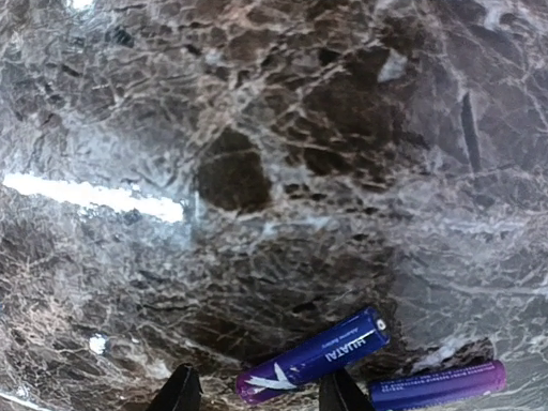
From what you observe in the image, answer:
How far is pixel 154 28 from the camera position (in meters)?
0.06

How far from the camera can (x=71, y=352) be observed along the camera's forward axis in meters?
0.10

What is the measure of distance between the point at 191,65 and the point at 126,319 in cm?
6.9

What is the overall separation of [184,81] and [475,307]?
3.50 inches

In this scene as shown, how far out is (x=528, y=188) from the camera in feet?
0.23

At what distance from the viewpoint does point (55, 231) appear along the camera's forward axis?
80mm

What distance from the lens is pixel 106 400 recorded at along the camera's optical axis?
113 millimetres

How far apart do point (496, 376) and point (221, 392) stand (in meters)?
0.08

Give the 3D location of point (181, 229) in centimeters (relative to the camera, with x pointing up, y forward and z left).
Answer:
(-0.5, 7.8, 2.0)

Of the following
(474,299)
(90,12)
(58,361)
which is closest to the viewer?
(90,12)

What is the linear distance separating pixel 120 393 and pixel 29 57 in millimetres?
108

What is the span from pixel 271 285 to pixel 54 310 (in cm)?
6.7

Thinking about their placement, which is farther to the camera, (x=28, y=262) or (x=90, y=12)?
(x=28, y=262)

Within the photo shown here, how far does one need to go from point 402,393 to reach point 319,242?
5.5cm

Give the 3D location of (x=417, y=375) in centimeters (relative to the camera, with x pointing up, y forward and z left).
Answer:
(-5.1, 9.7, -4.4)

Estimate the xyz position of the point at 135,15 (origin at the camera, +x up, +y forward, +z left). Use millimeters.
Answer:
(35, 58, 26)

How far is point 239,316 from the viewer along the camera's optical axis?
0.290ft

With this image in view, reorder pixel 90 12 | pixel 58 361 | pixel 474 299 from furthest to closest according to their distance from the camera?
pixel 58 361, pixel 474 299, pixel 90 12

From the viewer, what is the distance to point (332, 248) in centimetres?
7.8

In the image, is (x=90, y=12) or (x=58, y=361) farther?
(x=58, y=361)

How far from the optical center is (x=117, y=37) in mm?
60

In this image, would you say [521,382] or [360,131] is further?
[521,382]

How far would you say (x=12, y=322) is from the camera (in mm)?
98
